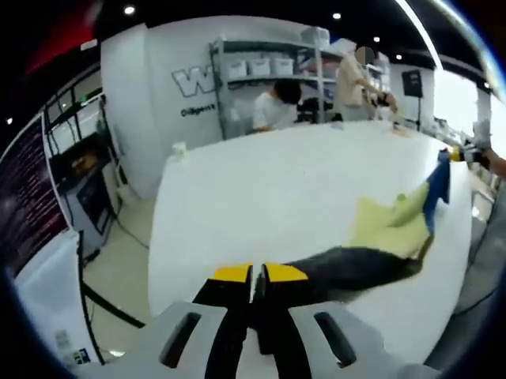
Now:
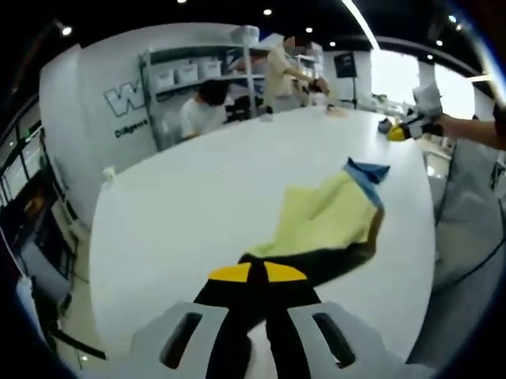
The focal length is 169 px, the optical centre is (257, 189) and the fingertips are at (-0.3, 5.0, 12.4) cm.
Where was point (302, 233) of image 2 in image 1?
[370, 243]
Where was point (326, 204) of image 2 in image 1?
[394, 221]
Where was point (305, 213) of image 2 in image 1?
[375, 226]
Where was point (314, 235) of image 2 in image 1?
[381, 246]
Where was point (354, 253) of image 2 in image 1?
[406, 267]
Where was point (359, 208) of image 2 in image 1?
[418, 229]
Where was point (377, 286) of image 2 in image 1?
[416, 298]
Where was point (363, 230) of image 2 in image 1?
[417, 248]
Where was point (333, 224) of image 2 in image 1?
[398, 238]
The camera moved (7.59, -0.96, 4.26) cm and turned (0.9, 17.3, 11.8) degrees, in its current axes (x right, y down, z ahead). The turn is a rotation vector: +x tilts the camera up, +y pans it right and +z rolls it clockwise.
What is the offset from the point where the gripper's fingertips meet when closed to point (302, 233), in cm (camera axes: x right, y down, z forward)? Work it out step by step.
Match in image 1: (370, 243)
Lens distortion: too large to triangulate
Depth ~ 24.1 cm
Right of the camera ~ 6.8 cm
Down from the camera ~ 6.5 cm
From the fingertips = (right, down, depth) - fingertips = (6.8, 6.5, 24.1) - (-0.3, 5.0, 12.4) = (7.1, 1.5, 11.7) cm
Between the fingers? no
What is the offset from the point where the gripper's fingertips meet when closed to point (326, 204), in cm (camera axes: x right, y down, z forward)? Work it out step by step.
Match in image 1: (394, 221)
Lens distortion: too large to triangulate
Depth ~ 30.4 cm
Right of the camera ~ 13.2 cm
Down from the camera ~ 2.9 cm
From the fingertips = (right, down, depth) - fingertips = (13.2, 2.9, 30.4) - (-0.3, 5.0, 12.4) = (13.5, -2.1, 18.0) cm
Between the fingers? no
